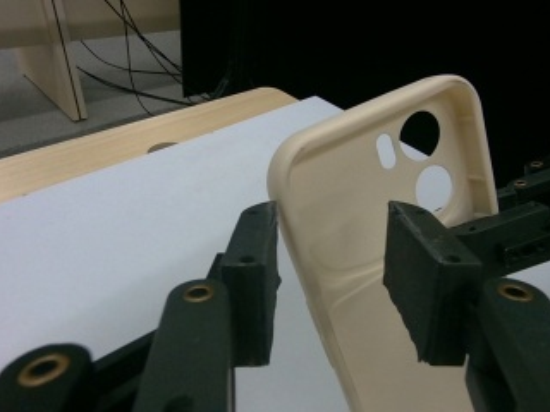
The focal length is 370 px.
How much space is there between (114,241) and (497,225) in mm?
280

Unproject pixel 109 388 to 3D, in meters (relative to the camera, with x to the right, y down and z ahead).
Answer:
(-0.029, 0.032, 0.066)

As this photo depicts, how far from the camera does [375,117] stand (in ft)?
0.354

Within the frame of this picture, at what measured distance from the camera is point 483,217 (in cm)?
13.8

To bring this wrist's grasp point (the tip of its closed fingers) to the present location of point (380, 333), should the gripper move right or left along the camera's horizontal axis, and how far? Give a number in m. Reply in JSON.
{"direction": "right", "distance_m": 0.023}

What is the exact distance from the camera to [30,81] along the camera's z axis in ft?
6.198

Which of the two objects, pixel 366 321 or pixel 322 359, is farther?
pixel 322 359

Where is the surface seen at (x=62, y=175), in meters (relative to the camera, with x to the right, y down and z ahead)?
(-0.218, -0.031, 0.400)

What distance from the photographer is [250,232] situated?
8.7 centimetres

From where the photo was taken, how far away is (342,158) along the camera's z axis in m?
0.113

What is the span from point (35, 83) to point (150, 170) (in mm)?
1850

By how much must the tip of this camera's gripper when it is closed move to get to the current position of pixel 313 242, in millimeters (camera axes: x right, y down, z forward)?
(-4, 5, 17)

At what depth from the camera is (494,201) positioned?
141mm

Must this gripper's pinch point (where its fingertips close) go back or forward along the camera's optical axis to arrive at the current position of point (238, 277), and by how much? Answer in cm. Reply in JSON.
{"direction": "back", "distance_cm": 3.8}

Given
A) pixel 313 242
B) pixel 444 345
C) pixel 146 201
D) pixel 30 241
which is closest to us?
pixel 444 345

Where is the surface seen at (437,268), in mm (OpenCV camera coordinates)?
(30, 12, 67)

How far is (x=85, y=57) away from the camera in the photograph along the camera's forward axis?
6.975 feet

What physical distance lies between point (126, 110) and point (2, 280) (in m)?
1.652

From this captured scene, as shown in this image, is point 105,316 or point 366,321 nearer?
point 366,321

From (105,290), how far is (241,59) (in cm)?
128.3

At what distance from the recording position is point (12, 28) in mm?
1356

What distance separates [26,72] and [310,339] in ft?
7.051

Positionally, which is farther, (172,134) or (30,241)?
(172,134)

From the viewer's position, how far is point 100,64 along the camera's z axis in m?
2.088

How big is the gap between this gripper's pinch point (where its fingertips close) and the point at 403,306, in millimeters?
34

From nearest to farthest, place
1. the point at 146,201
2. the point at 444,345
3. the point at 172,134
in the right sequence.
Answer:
the point at 444,345 < the point at 146,201 < the point at 172,134

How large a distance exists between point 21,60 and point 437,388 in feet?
7.442
